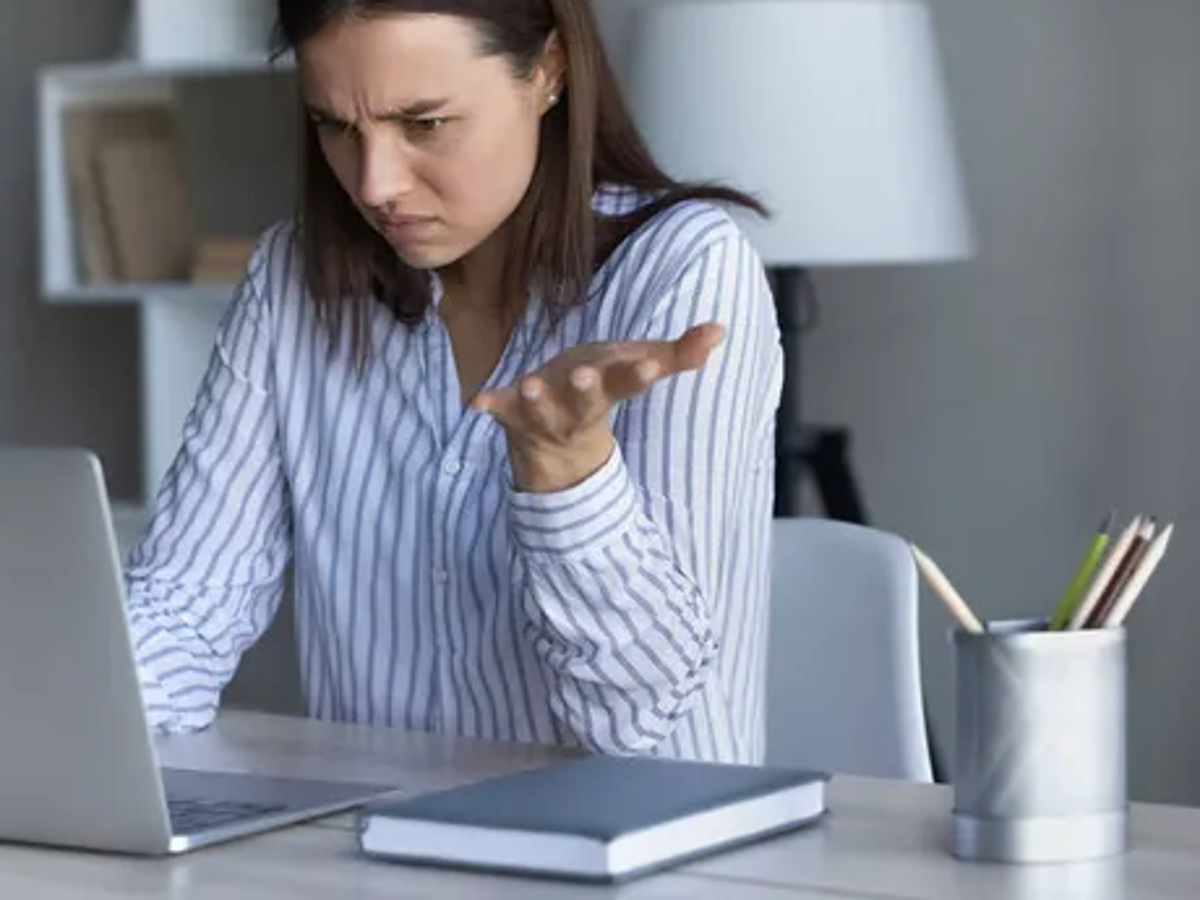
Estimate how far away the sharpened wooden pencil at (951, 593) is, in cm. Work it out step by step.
Edges: (909, 543), (978, 633)
Real span parallel to the image plane ≈ 5.7 cm
Span in pixels = √((978 − 909)² + (633 − 543)²) = 113 px
Focal length ≈ 4520 px
Distance from the camera = focal length × real span ÷ span in pixels = 4520 × 5.7 ÷ 113 = 228.0 cm
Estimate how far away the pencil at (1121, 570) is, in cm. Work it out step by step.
Edges: (1151, 523), (1092, 629)
Real span parallel to the image plane ≈ 6.0 cm
Span in pixels = √((1151 − 1092)² + (629 − 523)²) = 121 px
Distance from the camera = focal length × real span ÷ span in pixels = 4520 × 6.0 ÷ 121 = 224.1 cm
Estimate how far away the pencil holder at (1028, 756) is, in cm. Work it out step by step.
Edges: (1038, 620), (1038, 863)
Real span parallel to the image plane ≈ 12.0 cm
Span in pixels = 863 − 620 = 243 px
Distance from the camera = focal length × real span ÷ span in pixels = 4520 × 12.0 ÷ 243 = 223.2 cm
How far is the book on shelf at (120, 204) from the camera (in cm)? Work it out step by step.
Edges: (117, 103), (139, 284)
Real span parallel to the image plane ≈ 20.2 cm
Span in pixels = √((139 − 117)² + (284 − 103)²) = 182 px
Distance from the camera = focal length × real span ÷ span in pixels = 4520 × 20.2 ÷ 182 = 501.7 cm
